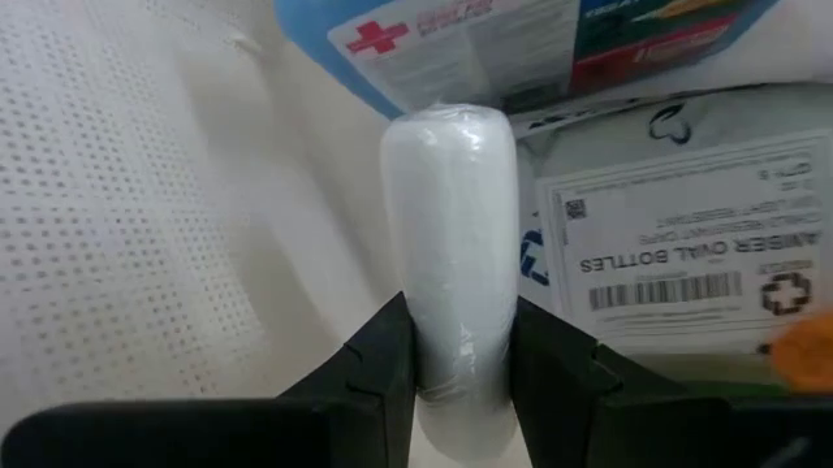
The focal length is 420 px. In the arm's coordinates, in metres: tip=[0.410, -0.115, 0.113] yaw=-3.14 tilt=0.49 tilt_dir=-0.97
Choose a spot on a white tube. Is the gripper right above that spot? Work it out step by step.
White tube: at (452, 247)
Where the gripper would land: (465, 305)
Error right in the picture: about 0.003 m
Error up in the picture: about 0.015 m
Picture right, in the arm's axes = (cos(yaw), sin(yaw)) = (cos(-3.14), sin(-3.14)) = (-1.000, -0.002)
Picture up, in the arm's axes = (-sin(yaw), cos(yaw)) = (0.002, -1.000)
Move = error right * picture right + error up * picture up = 0.003 * (-1.000, -0.002) + 0.015 * (0.002, -1.000) = (-0.003, -0.015) m
Target = tip + move = (0.410, -0.115) + (-0.003, -0.015) = (0.407, -0.130) m
Length of the move = sqrt((-0.003)^2 + (-0.015)^2) = 0.015 m
Lined up (within 0.02 m)? 0.015 < 0.02, so yes
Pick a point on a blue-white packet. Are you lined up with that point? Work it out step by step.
Blue-white packet: at (521, 40)
Where the gripper would land: (465, 305)
Error right in the picture: about 0.012 m
Error up in the picture: about 0.082 m
Picture right, in the arm's axes = (cos(yaw), sin(yaw)) = (cos(-3.14), sin(-3.14)) = (-1.000, -0.002)
Picture up, in the arm's axes = (-sin(yaw), cos(yaw)) = (0.002, -1.000)
Move = error right * picture right + error up * picture up = 0.012 * (-1.000, -0.002) + 0.082 * (0.002, -1.000) = (-0.012, -0.082) m
Target = tip + move = (0.410, -0.115) + (-0.012, -0.082) = (0.398, -0.197) m
Length of the move = sqrt((-0.012)^2 + (-0.082)^2) = 0.083 m
Lined up (within 0.02 m)? 0.083 >= 0.02, so no
